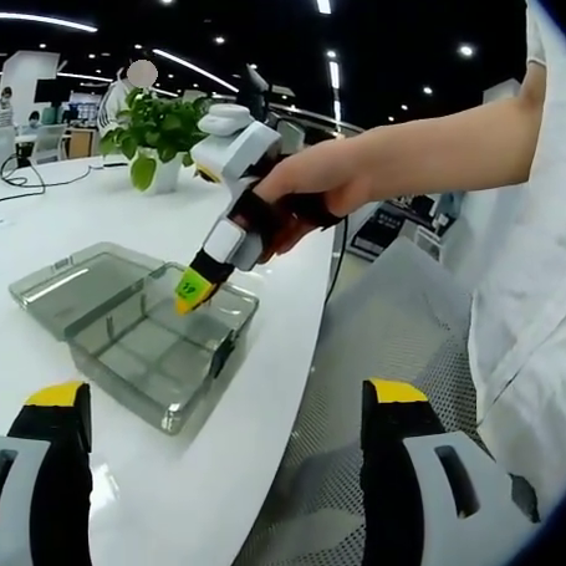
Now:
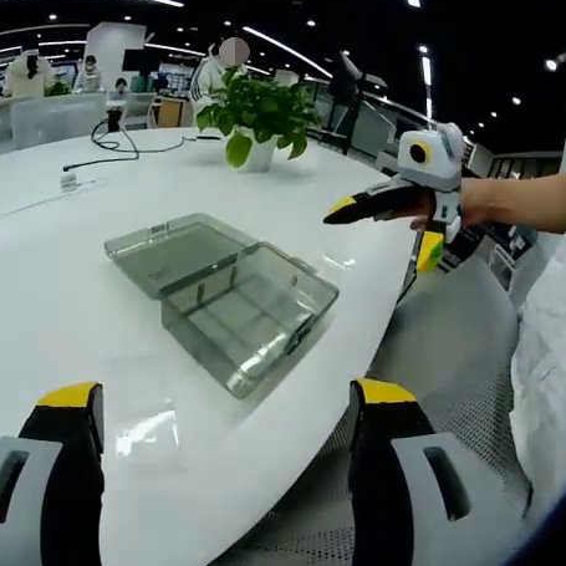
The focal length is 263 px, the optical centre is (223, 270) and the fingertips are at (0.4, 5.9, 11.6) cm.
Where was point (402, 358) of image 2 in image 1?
[342, 358]
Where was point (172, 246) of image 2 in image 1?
[79, 281]
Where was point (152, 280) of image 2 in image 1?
[57, 320]
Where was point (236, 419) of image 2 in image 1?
[173, 457]
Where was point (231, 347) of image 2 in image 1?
[151, 381]
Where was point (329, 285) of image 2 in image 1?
[247, 296]
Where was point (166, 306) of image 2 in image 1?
[74, 348]
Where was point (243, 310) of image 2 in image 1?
[159, 338]
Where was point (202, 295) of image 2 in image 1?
[112, 329]
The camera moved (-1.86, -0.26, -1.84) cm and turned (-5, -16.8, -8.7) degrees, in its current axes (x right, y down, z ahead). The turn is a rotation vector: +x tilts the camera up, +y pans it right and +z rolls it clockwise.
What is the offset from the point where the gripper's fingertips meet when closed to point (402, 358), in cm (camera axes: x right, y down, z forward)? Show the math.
In image 1: (342, 358)
Lens distortion: too large to triangulate
Depth ≈ 24.0 cm
Right of the camera ≈ 20.7 cm
Down from the camera ≈ 10.2 cm
Offset = (right, down, depth) − fingertips = (20.7, 10.2, 24.0) − (0.4, 5.9, 11.6) = (20.3, 4.3, 12.4) cm
Between the fingers? no
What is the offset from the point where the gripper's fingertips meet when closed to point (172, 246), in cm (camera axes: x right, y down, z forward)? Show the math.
In image 1: (79, 281)
Lens distortion: too large to triangulate
Depth ≈ 32.6 cm
Right of the camera ≈ -6.5 cm
Down from the camera ≈ -3.0 cm
Offset = (right, down, depth) − fingertips = (-6.5, -3.0, 32.6) − (0.4, 5.9, 11.6) = (-6.9, -8.9, 21.0) cm
Between the fingers? no
